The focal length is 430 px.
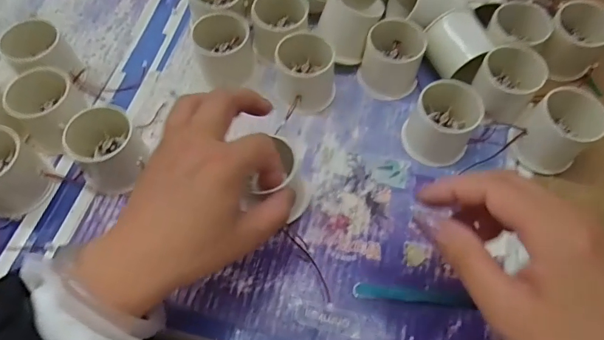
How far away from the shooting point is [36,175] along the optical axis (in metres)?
0.333

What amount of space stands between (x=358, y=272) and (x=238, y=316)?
3.70 inches

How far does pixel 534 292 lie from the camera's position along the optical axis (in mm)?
192

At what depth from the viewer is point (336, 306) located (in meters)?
0.310

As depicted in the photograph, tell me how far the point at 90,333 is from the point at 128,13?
13.86 inches

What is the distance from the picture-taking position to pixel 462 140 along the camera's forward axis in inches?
14.03

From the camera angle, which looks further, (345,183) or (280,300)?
(345,183)

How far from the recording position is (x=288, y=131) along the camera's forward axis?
0.381 metres

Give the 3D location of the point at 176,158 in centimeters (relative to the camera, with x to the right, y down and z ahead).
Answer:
(-7.3, -0.7, 24.7)

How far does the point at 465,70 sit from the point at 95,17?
37.4cm

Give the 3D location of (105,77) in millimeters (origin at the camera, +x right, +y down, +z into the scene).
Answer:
(-190, -90, 412)

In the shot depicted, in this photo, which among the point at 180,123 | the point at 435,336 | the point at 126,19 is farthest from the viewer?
the point at 126,19

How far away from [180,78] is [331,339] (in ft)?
0.902

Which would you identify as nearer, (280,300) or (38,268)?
(38,268)

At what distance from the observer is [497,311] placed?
0.201 metres

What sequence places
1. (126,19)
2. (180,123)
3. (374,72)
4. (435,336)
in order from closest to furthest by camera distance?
(180,123)
(435,336)
(374,72)
(126,19)

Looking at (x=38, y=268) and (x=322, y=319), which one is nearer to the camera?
(x=38, y=268)

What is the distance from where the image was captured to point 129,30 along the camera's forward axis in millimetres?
438

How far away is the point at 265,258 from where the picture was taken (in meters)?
0.327

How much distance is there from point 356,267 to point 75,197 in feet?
0.774

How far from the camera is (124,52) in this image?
1.402 feet

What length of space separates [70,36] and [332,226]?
0.332 metres

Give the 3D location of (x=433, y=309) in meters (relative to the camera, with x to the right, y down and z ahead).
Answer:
(0.096, 0.102, 0.309)
